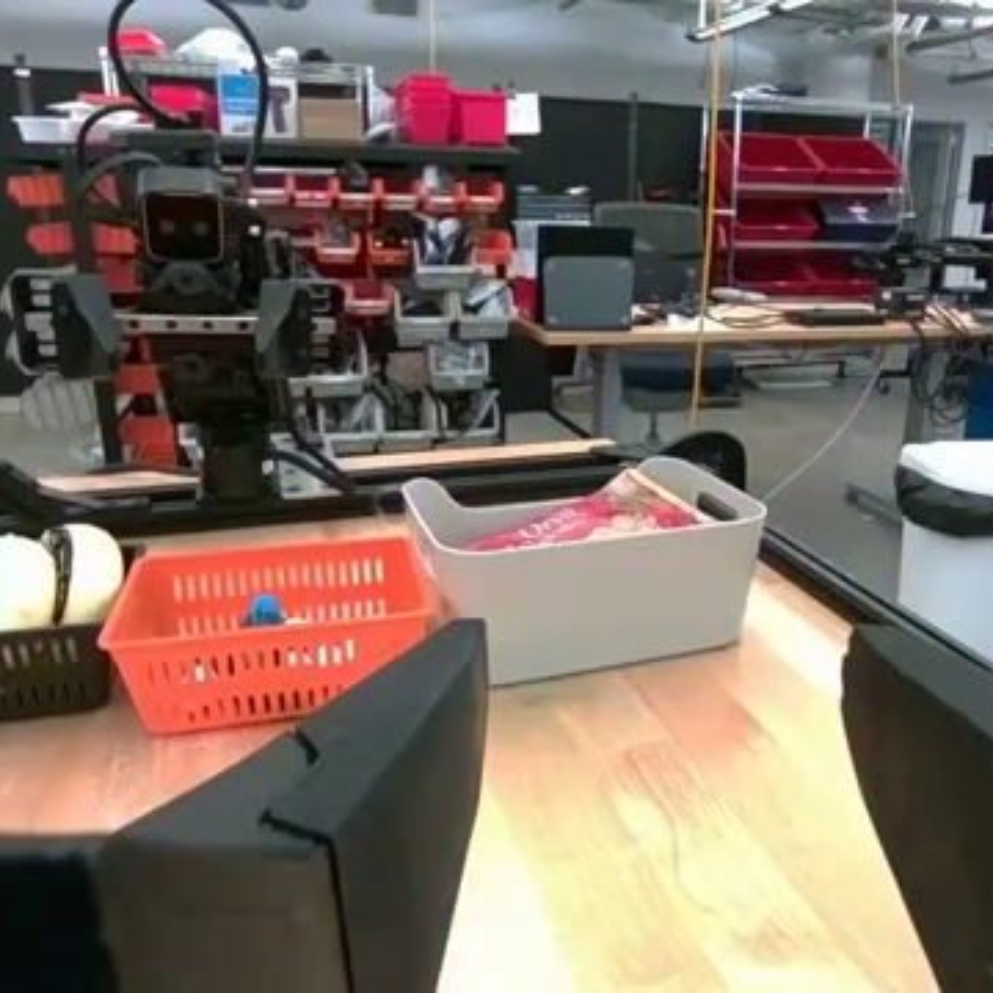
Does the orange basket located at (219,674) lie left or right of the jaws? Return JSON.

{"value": "left"}

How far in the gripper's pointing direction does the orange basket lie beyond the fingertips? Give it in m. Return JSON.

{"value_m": 0.262}

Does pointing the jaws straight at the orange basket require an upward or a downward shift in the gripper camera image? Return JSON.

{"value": "down"}

